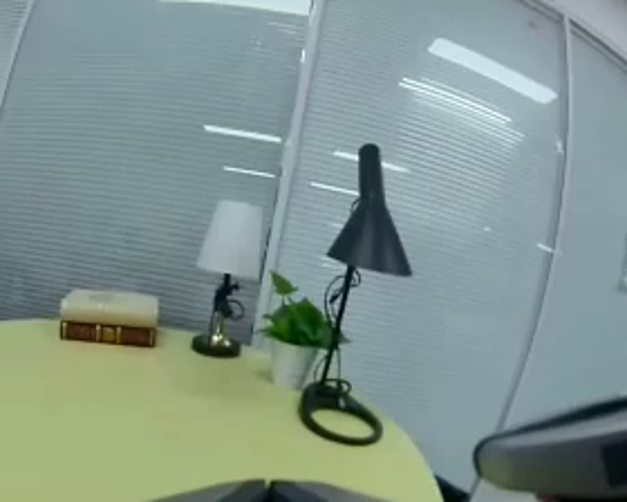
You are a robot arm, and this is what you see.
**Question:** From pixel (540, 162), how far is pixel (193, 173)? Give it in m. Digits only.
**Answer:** 1.322

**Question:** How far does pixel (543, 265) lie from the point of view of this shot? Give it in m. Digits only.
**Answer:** 1.279

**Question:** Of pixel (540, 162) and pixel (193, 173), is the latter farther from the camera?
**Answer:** no

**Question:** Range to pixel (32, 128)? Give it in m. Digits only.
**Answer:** 0.945

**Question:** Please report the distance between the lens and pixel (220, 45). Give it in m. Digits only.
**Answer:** 1.073

